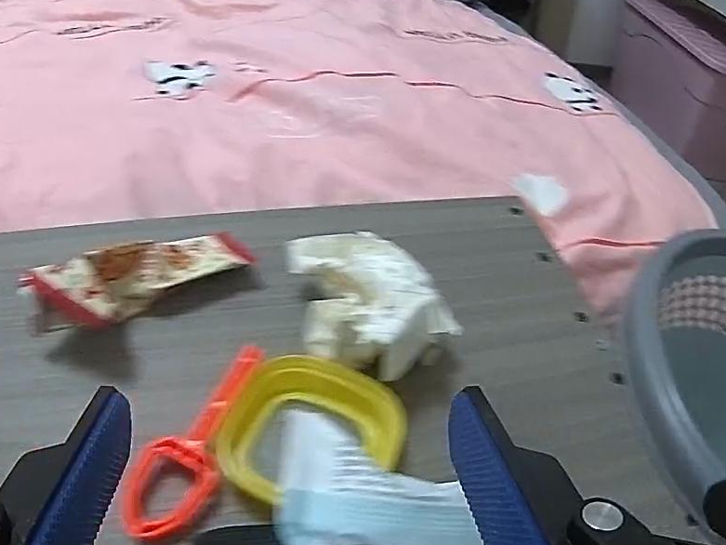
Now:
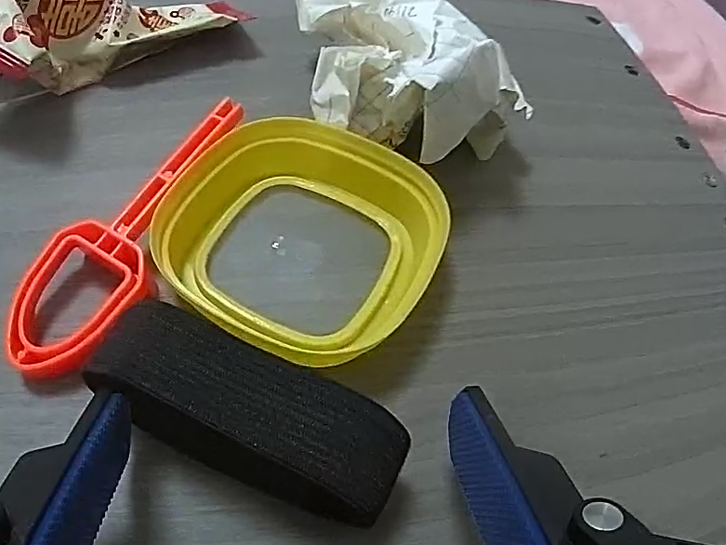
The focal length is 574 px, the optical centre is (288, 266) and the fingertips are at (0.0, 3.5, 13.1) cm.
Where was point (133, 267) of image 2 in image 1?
[205, 468]
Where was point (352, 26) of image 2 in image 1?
[330, 279]
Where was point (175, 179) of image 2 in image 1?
[225, 406]
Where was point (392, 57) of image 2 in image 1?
[360, 312]
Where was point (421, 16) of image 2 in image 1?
[378, 267]
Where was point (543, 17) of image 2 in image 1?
[474, 217]
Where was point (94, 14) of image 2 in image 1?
[135, 260]
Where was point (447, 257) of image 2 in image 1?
[406, 442]
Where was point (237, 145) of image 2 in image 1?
[261, 375]
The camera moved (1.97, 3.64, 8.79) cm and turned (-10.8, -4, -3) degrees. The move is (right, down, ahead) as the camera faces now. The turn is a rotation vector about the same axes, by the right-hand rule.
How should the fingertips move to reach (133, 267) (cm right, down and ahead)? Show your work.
Match in image 1: (205, 468)
Lens distortion: small
Without the rotation = (205, 468) rotated by (10.8, 4, 3) degrees = (241, 348)
Disparity in x = 241 − 133 = 108 px
Pixels from centre = 241 − 288 = -47 px
Depth = (focal length × move right − pixels from centre × move ahead) ÷ disparity = (574 × 1.97 − (-47) × 8.79) ÷ 108 = (1130.78 − (-413.13)) ÷ 108 = 1543.91 ÷ 108 = 14.3 cm
Right of the camera = (x − centre x) × depth ÷ focal length = (133 − 288) × 14.3 ÷ 574 = -3.9 cm
Down from the camera = (y − centre y) × depth ÷ focal length = (267 − 266) × 14.3 ÷ 574 = 0.0 cm
From the fingertips = (right, down, depth) − fingertips = (-3.9, 0.0, 14.3) − (0.0, 3.5, 13.1) = (-3.9, -3.5, 1.2) cm
Between the fingers? no
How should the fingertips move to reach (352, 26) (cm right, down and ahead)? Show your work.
Match in image 1: (330, 279)
Lens distortion: too large to triangulate
Depth ≈ 18.2 cm
Right of the camera ≈ 2.2 cm
Down from the camera ≈ -8.2 cm
From the fingertips = (right, down, depth) − fingertips = (2.2, -8.2, 18.2) − (0.0, 3.5, 13.1) = (2.2, -11.7, 5.1) cm
Between the fingers? no
